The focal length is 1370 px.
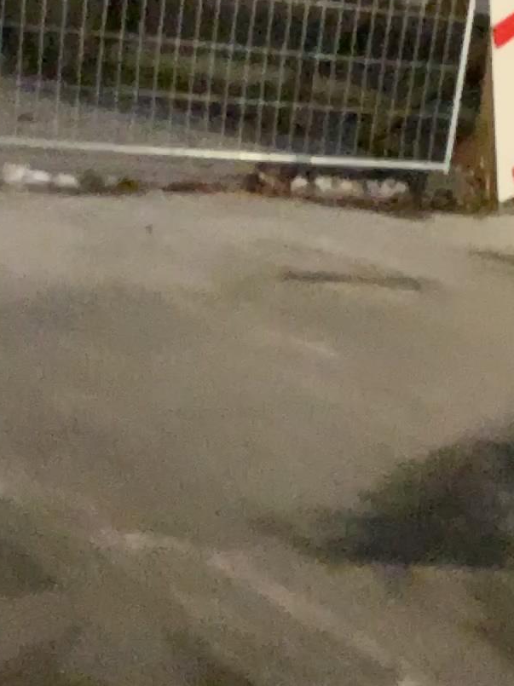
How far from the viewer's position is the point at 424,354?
466cm

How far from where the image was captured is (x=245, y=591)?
3108 millimetres

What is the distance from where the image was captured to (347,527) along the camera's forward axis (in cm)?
344

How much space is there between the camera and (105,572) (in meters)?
3.17

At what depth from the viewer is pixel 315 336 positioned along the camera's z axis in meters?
4.76

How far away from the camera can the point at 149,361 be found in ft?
14.7
